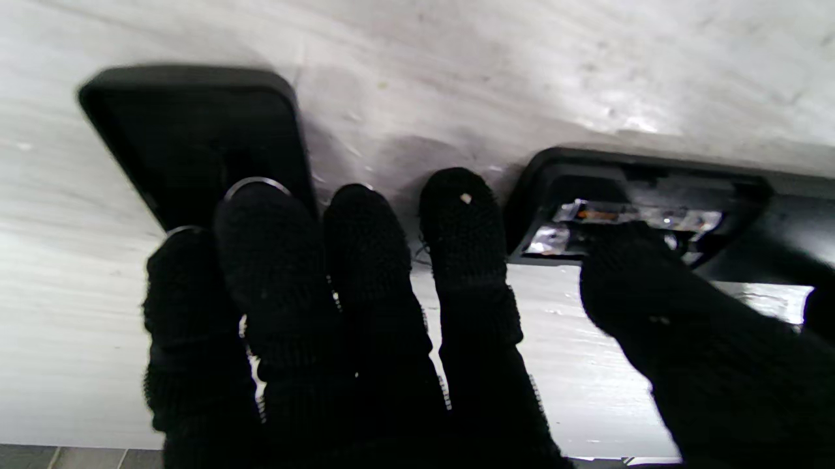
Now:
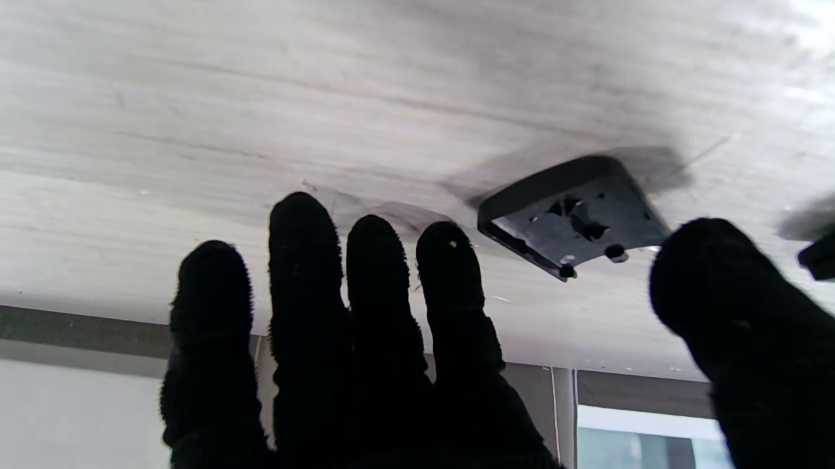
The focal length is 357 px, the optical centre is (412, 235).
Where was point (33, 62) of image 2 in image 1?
out of view
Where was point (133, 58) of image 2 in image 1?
out of view
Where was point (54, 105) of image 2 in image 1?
out of view
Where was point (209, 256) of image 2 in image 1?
on the gripper
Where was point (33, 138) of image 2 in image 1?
out of view
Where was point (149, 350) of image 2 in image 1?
out of view
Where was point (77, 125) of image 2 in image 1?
out of view
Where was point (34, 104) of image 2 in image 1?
out of view
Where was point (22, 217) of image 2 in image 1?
out of view
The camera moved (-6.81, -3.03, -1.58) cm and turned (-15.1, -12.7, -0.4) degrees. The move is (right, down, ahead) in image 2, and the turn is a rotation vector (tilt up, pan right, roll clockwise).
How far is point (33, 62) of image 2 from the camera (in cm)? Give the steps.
In image 1: out of view, so can't triangulate
Depth ≈ 6.7 cm
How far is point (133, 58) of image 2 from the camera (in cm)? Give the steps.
In image 1: out of view, so can't triangulate
Depth ≈ 6.5 cm
